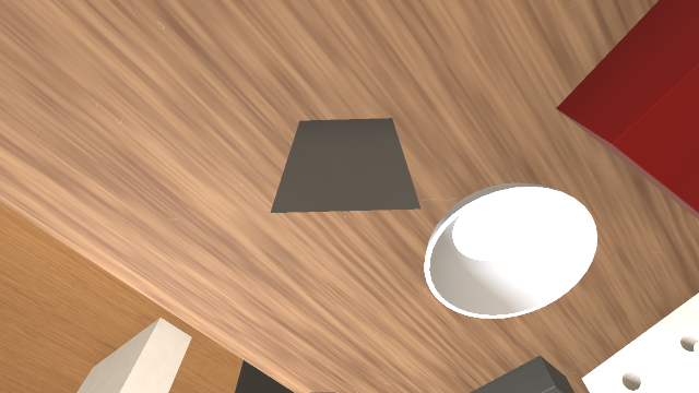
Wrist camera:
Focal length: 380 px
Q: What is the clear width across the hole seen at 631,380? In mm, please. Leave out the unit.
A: 14
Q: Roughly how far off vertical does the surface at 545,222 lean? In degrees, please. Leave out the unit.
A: 47
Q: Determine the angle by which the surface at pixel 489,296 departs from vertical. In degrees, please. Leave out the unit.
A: 27
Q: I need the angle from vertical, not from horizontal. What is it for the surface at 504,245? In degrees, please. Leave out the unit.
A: 90
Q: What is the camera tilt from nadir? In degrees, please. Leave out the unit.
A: 31
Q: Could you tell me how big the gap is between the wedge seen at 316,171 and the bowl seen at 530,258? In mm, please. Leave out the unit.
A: 34
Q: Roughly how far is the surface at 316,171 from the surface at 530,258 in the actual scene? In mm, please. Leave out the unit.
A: 170
